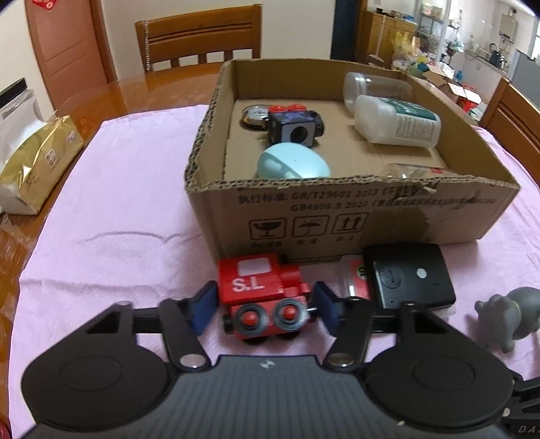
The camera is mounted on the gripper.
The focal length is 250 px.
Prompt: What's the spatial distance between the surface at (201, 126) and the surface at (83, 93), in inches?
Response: approx 23.0 inches

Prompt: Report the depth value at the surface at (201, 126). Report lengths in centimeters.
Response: Estimated at 14.4 centimeters.

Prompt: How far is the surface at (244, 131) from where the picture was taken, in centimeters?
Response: 24.8 centimeters.

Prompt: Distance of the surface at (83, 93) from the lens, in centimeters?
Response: I'd estimate 44.0 centimeters.

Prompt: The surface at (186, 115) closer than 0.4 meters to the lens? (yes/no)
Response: yes

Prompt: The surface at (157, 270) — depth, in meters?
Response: 0.168 meters or so.

